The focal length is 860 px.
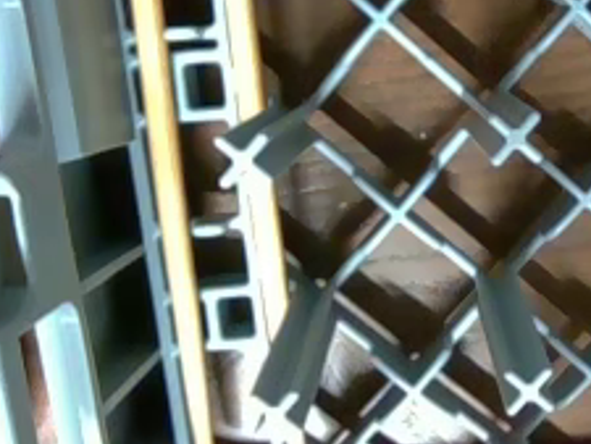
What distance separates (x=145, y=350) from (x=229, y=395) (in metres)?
0.04

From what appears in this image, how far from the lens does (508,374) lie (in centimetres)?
17.4

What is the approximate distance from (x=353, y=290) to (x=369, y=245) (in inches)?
1.11

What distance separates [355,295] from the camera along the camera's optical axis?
26.8 centimetres

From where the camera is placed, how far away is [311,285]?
0.854 ft

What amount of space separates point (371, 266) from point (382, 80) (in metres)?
0.06

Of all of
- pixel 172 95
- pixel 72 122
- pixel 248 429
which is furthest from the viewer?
pixel 248 429

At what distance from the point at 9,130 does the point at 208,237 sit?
0.252 feet

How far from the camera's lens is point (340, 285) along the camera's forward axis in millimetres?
253

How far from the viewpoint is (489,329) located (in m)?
0.21

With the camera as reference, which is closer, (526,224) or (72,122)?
(72,122)

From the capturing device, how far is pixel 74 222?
0.22m

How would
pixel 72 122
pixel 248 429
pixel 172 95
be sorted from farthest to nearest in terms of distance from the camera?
1. pixel 248 429
2. pixel 172 95
3. pixel 72 122

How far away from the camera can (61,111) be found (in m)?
0.21

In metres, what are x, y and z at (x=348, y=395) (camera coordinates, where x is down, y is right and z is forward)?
(0.055, 0.018, 0.275)

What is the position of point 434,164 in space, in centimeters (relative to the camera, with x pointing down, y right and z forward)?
(-1.6, 3.9, 23.6)

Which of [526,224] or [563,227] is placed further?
[526,224]

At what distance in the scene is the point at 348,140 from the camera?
25.7cm

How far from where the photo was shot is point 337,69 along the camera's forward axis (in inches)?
9.36

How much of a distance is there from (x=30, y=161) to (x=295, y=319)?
7.4 centimetres

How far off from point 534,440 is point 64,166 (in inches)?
6.47

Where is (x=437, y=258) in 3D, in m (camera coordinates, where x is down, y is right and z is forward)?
(0.011, 0.044, 0.262)

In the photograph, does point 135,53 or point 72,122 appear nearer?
point 72,122
